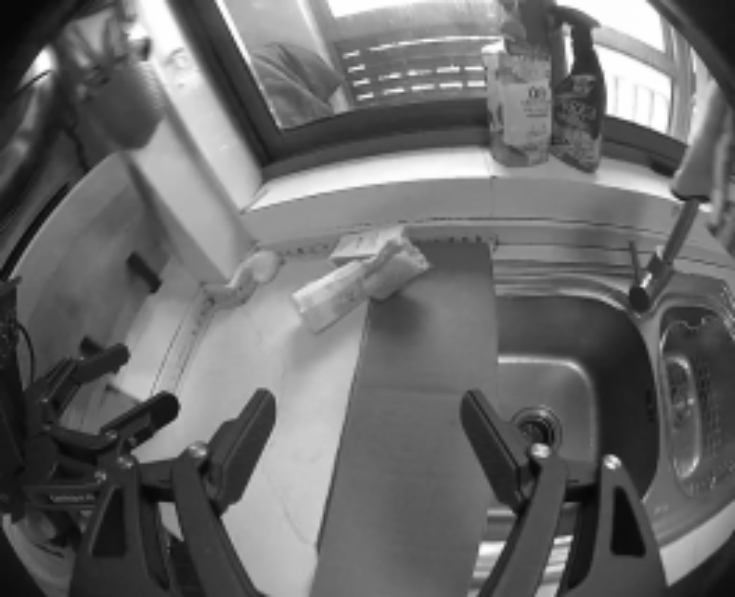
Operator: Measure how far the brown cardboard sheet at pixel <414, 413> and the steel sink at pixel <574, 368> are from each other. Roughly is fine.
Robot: I'd say 37 cm.
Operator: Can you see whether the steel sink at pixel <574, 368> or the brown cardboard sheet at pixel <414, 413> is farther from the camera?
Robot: Probably the steel sink.
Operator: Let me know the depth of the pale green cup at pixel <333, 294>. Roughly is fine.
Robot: The pale green cup at pixel <333, 294> sits about 36 cm away.
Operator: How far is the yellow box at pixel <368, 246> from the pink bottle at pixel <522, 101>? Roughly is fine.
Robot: About 31 cm, straight-line.
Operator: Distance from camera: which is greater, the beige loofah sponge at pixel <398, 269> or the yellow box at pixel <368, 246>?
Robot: The yellow box is farther.
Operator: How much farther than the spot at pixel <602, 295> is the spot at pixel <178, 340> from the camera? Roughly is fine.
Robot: Roughly 12 cm farther from the camera.
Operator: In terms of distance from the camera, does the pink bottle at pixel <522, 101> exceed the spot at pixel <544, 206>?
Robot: no
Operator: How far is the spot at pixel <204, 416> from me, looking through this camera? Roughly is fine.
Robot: Estimated at 37 cm.
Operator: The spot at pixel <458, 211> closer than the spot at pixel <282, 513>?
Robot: no
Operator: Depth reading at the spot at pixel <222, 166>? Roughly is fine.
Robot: 41 cm.
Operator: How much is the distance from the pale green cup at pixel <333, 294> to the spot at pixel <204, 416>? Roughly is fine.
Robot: Roughly 28 cm in a straight line.
